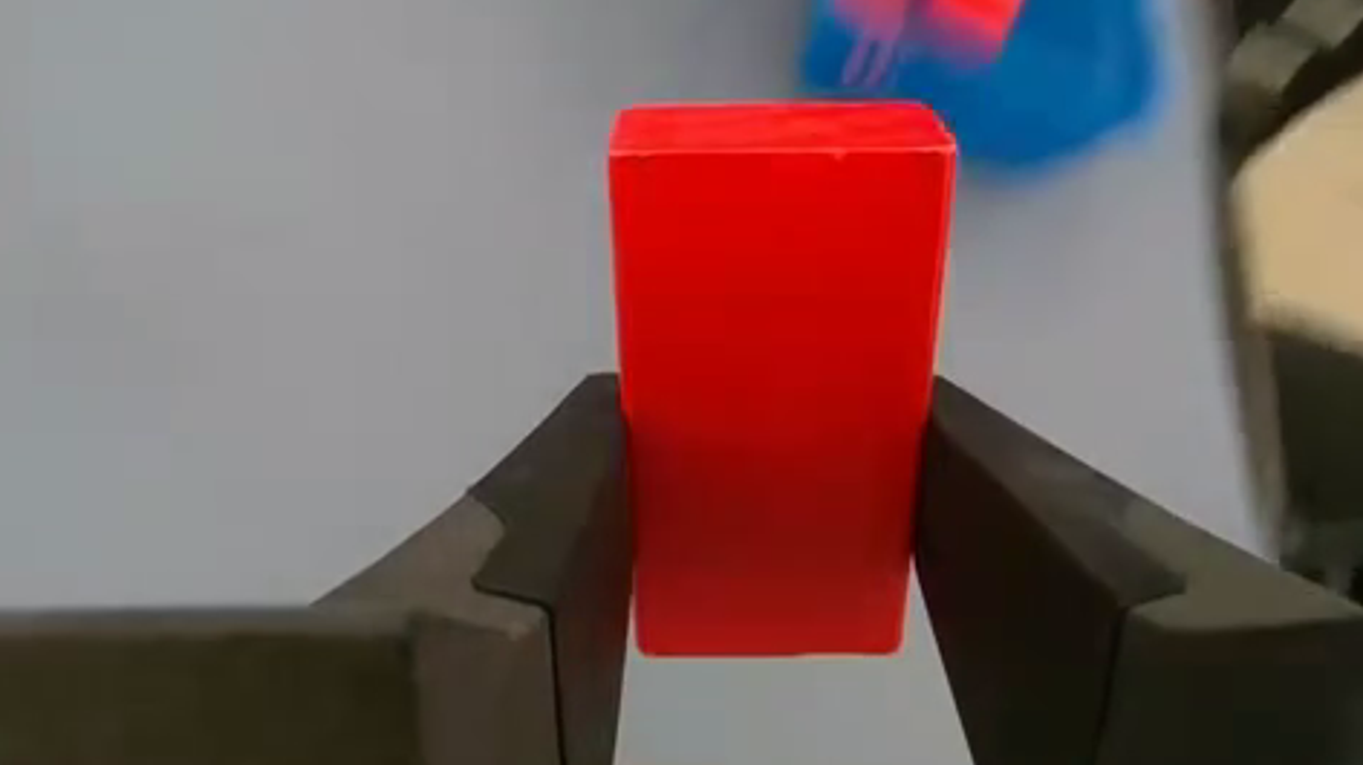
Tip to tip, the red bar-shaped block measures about 6 cm.
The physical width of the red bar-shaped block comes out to 3 cm.
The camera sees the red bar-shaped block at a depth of 9 cm.
